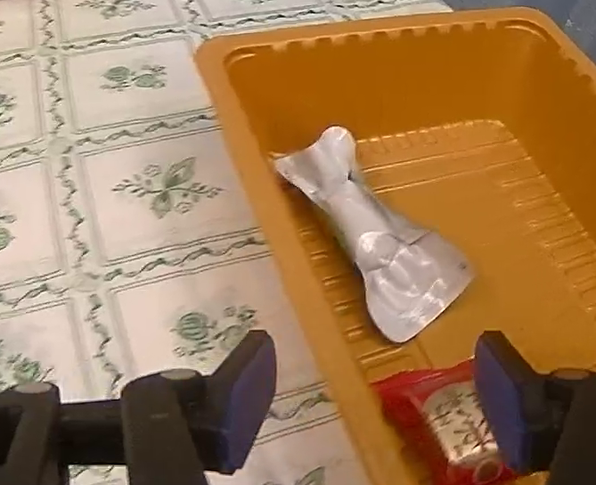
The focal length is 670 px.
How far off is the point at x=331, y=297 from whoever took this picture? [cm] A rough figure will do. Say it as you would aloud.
Thirty-one centimetres.
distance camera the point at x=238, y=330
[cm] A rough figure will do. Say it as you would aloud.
Twenty-nine centimetres.
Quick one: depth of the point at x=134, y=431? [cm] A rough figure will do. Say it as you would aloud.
Nine centimetres.
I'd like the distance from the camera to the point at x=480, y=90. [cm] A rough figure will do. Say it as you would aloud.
Thirty-eight centimetres.
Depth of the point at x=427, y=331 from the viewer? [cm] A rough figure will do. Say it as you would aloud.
Thirty centimetres.
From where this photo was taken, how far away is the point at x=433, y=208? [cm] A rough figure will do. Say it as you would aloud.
Thirty-five centimetres.
